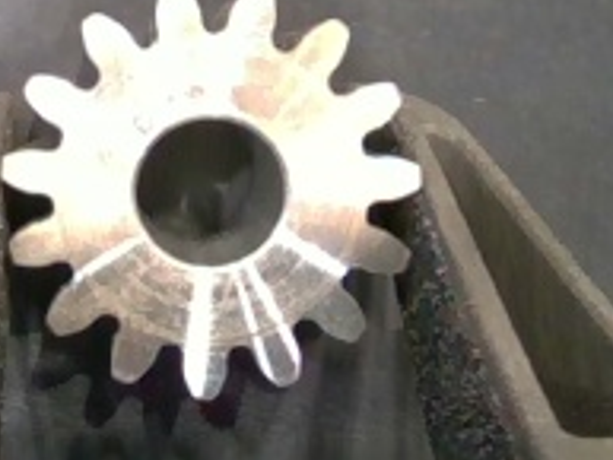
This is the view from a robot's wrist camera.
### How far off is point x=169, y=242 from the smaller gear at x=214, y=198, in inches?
0.4in

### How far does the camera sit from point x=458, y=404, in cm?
9.7cm

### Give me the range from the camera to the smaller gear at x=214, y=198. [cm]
11.8cm

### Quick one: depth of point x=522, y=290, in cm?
10.0cm

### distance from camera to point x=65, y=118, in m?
0.101m

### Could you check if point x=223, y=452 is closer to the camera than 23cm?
Yes

